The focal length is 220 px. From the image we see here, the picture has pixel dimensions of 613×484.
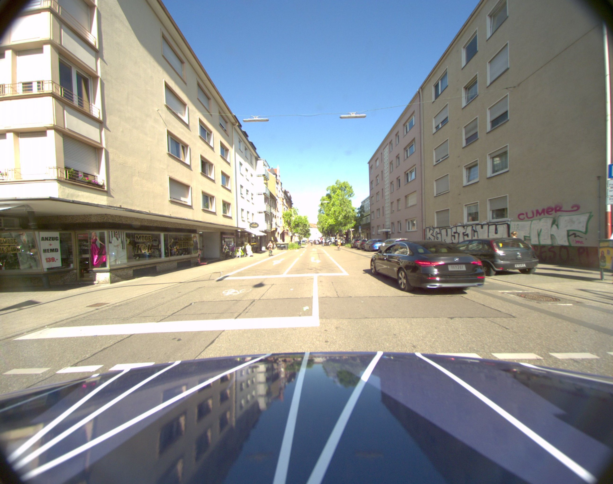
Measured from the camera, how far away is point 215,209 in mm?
18350

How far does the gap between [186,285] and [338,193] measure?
44.4 meters

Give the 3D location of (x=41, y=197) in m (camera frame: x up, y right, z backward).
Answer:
(1.52, -8.62, -6.97)

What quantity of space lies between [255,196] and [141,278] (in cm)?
2278

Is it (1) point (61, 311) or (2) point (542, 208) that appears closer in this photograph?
(1) point (61, 311)

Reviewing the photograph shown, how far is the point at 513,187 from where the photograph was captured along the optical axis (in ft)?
38.0

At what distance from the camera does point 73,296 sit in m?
7.38

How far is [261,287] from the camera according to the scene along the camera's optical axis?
7.92 m

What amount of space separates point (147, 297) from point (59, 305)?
2.15m

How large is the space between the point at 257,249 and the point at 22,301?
23.3m

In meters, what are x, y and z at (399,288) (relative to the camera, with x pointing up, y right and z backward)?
(-1.44, 2.98, -6.97)

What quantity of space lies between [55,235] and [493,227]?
2143cm

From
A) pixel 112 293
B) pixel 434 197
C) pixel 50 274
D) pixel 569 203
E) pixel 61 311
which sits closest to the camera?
pixel 61 311

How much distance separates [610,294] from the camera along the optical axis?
18.9 feet

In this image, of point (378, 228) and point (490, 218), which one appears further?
point (378, 228)

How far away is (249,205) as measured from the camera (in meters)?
28.2

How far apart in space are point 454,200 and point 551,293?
12.2 meters

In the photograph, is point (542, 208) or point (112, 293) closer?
point (112, 293)

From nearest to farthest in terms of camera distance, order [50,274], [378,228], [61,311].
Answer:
[61,311], [50,274], [378,228]

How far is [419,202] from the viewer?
21780 millimetres

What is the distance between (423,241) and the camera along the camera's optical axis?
833 inches

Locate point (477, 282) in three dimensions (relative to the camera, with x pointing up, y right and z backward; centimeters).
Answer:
(-78, 355, -449)

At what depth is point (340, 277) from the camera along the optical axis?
9.34 metres
